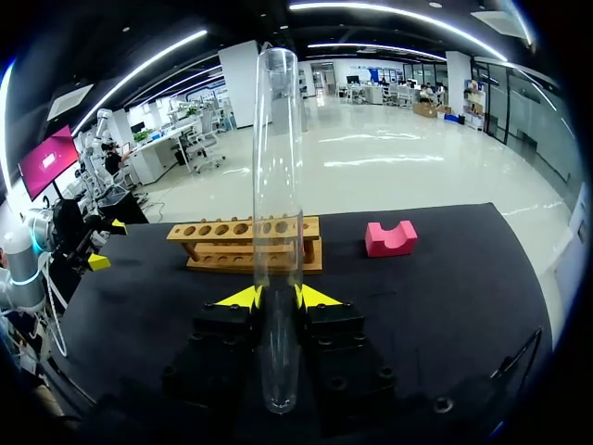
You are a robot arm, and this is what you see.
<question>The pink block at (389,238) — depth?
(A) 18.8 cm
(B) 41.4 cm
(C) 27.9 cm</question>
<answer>(C)</answer>
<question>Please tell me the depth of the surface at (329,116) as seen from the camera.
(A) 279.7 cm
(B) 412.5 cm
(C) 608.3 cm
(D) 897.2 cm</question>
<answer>(B)</answer>
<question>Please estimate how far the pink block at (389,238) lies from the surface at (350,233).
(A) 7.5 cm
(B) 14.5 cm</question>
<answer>(A)</answer>
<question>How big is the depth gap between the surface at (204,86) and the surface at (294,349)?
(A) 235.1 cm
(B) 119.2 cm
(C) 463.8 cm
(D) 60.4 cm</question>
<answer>(C)</answer>
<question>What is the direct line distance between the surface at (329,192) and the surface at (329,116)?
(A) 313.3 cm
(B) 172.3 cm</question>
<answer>(A)</answer>
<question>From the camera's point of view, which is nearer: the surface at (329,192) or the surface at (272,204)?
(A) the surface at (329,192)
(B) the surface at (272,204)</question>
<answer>(B)</answer>
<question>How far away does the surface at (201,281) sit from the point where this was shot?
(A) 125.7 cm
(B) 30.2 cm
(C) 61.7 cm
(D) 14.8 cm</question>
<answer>(B)</answer>
